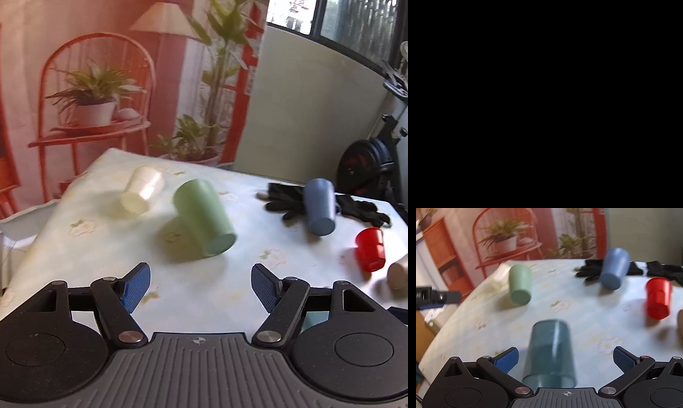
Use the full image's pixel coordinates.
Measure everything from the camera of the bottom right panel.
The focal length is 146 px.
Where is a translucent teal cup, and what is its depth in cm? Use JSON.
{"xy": [550, 353], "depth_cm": 16.1}
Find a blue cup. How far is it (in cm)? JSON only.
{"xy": [615, 269], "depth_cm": 30.3}
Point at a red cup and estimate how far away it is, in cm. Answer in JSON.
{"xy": [658, 298], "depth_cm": 22.1}
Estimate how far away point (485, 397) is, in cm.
4.6
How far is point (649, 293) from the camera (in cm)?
24.6
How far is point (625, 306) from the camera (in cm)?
28.6
